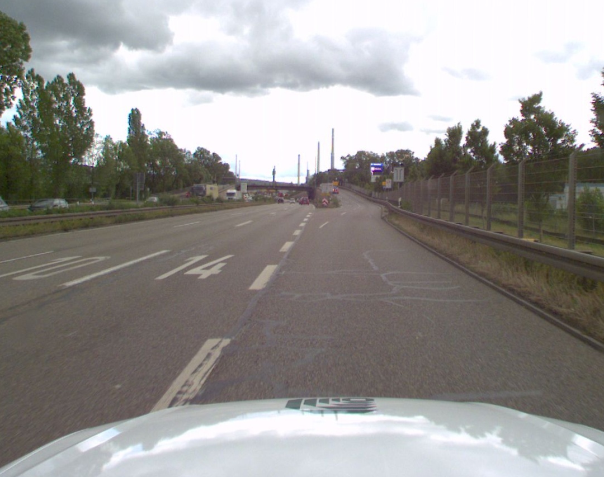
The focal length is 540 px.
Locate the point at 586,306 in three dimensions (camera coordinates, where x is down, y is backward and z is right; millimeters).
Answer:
(773, -6233, 3316)

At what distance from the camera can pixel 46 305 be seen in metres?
7.82

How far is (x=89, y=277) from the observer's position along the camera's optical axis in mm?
10278

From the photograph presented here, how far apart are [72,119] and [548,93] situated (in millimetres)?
76022

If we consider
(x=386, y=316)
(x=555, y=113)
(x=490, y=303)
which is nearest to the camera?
(x=386, y=316)

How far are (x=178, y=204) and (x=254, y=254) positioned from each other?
32.6 meters

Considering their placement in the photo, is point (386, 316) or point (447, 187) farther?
point (447, 187)

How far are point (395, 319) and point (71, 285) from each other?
5788 millimetres

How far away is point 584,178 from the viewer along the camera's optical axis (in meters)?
8.70

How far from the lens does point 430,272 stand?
1020cm

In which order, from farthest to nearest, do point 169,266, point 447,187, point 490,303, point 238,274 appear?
1. point 447,187
2. point 169,266
3. point 238,274
4. point 490,303

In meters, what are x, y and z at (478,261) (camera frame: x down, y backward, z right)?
(0.45, -10.84, 3.58)

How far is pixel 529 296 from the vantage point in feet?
24.0

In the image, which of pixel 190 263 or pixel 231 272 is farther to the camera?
pixel 190 263

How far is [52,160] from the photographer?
245 feet

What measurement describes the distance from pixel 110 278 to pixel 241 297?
3.44 metres

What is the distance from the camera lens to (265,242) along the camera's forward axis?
17.2 m

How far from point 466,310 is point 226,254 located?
8.12m

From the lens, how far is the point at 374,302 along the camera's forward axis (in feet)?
24.5

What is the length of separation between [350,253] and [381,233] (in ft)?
25.0

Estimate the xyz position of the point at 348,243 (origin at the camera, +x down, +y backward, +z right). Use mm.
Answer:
(132, -16702, 1467)

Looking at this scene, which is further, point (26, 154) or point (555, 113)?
point (26, 154)

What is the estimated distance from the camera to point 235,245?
16727 millimetres
